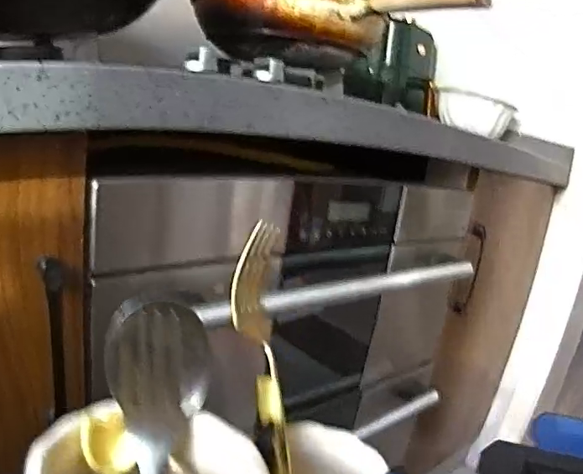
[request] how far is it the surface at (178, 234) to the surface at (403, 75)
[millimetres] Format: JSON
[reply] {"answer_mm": 915}
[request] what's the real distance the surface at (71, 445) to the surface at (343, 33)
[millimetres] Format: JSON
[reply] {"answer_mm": 705}
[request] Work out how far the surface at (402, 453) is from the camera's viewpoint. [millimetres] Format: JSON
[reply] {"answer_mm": 870}
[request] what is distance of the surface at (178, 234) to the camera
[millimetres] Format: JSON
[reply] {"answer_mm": 423}
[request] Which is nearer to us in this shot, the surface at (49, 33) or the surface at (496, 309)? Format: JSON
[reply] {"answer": "surface at (49, 33)"}
